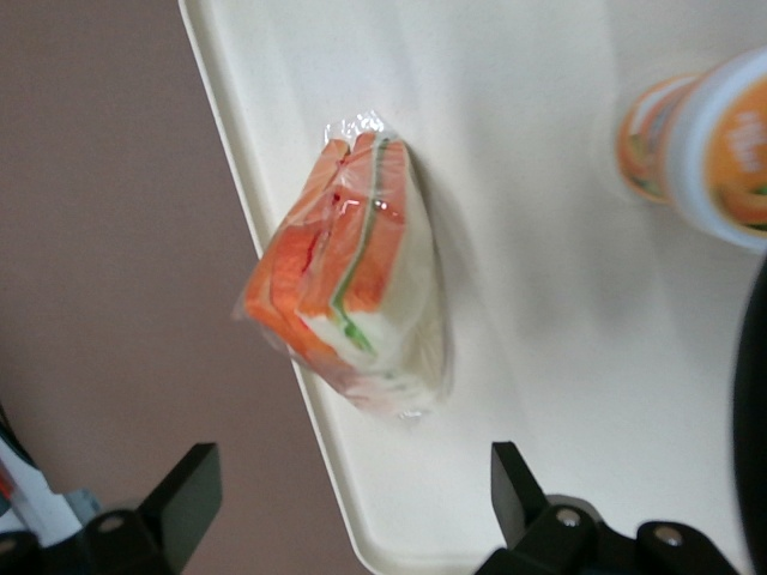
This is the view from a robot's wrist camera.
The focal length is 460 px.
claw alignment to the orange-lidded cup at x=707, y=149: 9.5 cm right and 9.4 cm up
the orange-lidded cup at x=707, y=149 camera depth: 12.2 cm
